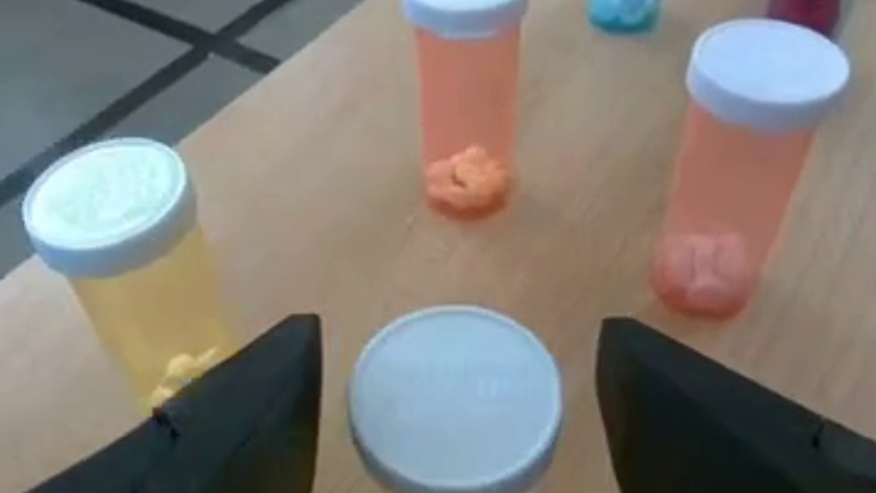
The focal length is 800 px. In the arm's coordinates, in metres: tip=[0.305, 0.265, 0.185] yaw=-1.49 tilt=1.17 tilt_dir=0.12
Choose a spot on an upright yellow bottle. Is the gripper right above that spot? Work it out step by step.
Upright yellow bottle: pixel (455, 469)
Where the gripper would land: (476, 356)
Error right in the image ≈ -0.004 m
Error up in the image ≈ -0.021 m
Image right, in the arm's axes = (cos(yaw), sin(yaw)) = (cos(-1.49), sin(-1.49)) = (0.081, -0.997)
Image up, in the arm's axes = (-sin(yaw), cos(yaw)) = (0.997, 0.081)
Move = error right × image right + error up × image up = -0.004 × (0.081, -0.997) + (-0.021) × (0.997, 0.081) = (-0.021, 0.002) m
Target = tip + move = (0.305, 0.265) + (-0.021, 0.002) = (0.284, 0.267) m
Distance to move = √((-0.021)² + 0.002²) = 0.021 m
Lined up (within 0.02 m)? 0.021 ≥ 0.02, so no
